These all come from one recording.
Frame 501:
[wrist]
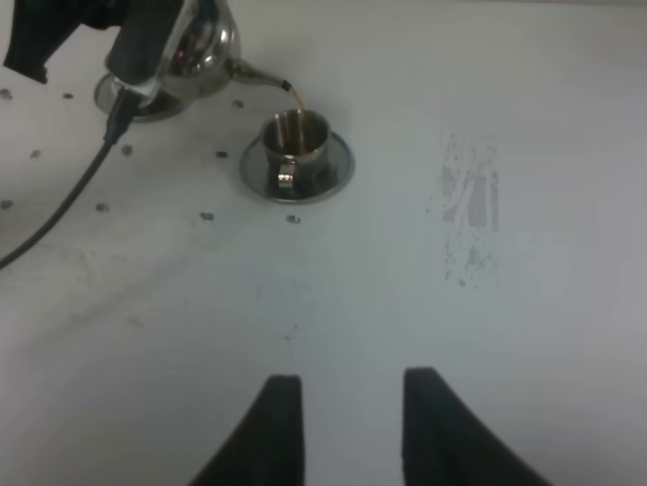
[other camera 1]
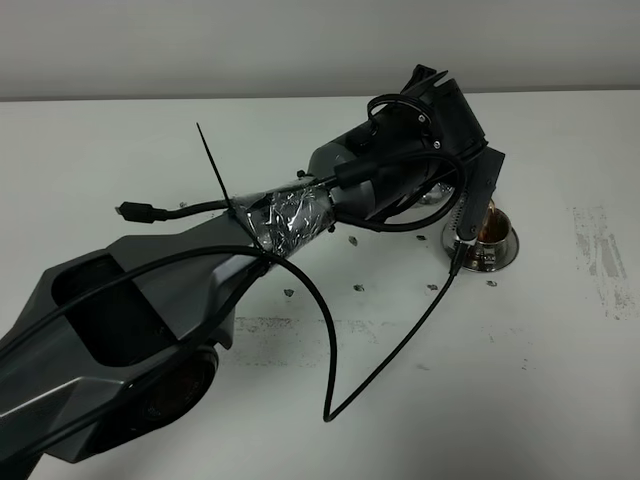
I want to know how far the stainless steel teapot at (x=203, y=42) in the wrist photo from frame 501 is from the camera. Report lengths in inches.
15.7 inches
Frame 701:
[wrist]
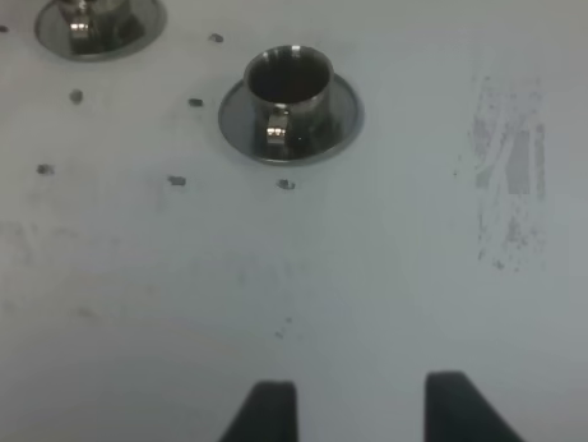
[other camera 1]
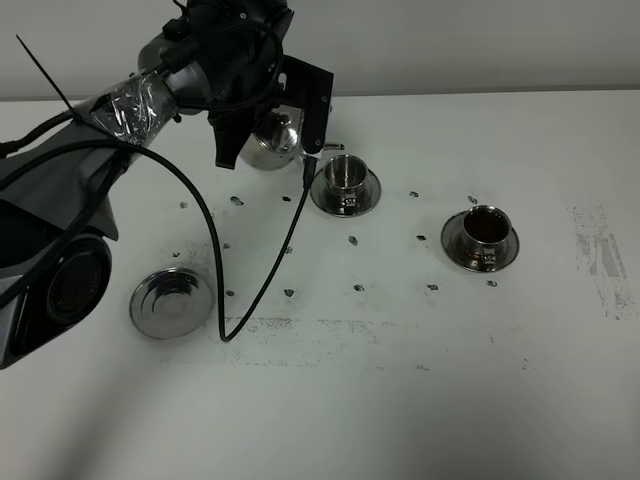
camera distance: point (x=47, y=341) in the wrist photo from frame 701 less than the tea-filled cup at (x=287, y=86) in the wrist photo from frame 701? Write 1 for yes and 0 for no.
1
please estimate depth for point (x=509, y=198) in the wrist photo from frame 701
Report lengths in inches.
18.4 inches
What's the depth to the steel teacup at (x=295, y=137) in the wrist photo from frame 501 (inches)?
20.1 inches
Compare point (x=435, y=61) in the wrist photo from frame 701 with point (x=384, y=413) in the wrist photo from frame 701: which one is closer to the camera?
Point (x=384, y=413) in the wrist photo from frame 701
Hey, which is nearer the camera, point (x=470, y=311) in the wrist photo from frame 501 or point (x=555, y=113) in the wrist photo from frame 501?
Point (x=470, y=311) in the wrist photo from frame 501
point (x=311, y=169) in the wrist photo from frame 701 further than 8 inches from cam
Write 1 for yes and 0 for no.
1
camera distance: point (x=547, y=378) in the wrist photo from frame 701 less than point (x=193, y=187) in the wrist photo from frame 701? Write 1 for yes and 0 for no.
1
